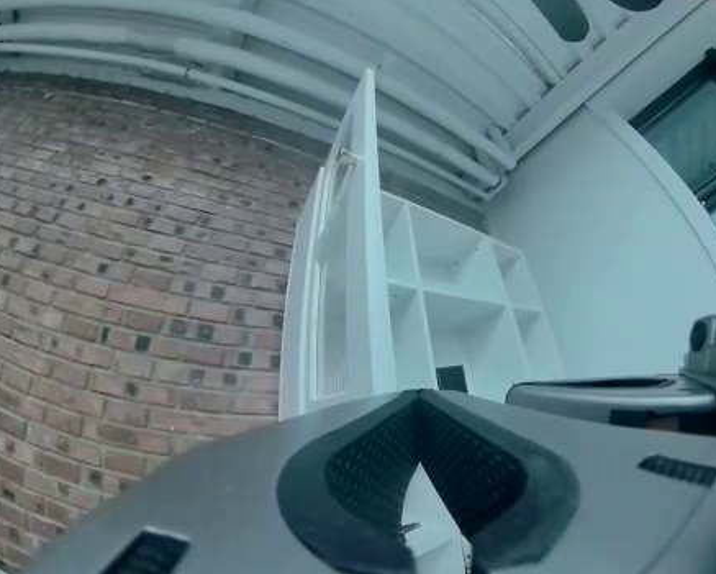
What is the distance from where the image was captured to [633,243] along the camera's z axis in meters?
0.701

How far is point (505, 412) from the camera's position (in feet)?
0.251

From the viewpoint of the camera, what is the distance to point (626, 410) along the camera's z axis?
57mm

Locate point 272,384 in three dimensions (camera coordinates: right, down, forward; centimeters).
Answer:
(-23.8, 26.5, 66.6)

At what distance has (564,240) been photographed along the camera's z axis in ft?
3.451

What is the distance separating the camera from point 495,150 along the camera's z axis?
3.682 feet

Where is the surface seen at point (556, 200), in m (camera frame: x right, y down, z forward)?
(1.149, -0.508, 1.106)

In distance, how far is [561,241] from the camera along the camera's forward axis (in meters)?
1.070

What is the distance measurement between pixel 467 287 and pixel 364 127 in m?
0.818

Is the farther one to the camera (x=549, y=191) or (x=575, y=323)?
(x=549, y=191)

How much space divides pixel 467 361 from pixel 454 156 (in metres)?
1.084

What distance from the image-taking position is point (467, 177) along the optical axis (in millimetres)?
1371

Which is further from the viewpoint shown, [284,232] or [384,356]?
[284,232]

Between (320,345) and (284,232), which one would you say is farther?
(284,232)

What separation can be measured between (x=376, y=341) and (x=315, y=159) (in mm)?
1187

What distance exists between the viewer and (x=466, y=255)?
0.988 metres

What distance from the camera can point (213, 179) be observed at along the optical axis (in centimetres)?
84.9

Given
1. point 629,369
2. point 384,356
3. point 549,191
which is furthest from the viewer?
point 549,191

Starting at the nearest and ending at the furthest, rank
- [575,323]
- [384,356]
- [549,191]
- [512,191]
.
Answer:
[384,356], [575,323], [549,191], [512,191]

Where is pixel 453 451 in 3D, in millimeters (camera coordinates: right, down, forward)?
(33, 64, 80)

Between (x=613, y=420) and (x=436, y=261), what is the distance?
1033 millimetres

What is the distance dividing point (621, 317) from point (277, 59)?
2206 millimetres

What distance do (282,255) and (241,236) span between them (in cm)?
14.9
